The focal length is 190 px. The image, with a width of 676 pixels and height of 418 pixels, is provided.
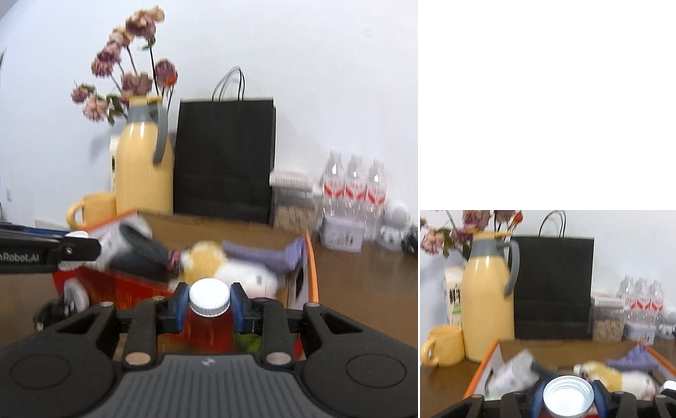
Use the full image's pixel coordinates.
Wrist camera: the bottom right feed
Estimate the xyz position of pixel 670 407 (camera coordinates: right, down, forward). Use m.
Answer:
(0.063, 0.047, 0.074)

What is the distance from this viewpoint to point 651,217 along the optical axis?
612 millimetres

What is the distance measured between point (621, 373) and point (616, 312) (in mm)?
310

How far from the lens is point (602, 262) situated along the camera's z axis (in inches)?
25.76

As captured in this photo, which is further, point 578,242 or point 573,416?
point 578,242

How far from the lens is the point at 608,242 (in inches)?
25.15

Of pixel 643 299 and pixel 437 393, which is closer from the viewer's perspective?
pixel 437 393

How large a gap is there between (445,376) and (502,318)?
0.192 metres

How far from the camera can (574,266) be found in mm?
545

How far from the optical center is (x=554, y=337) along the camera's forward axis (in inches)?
23.02

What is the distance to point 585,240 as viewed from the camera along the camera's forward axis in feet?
1.713

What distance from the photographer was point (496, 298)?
16.64 inches

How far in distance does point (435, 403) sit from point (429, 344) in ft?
0.483

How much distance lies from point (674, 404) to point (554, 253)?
0.523 meters

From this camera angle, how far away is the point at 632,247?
0.642m

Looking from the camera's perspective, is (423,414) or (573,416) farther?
(423,414)

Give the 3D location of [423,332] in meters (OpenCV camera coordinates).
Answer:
(-0.539, 0.062, 0.690)
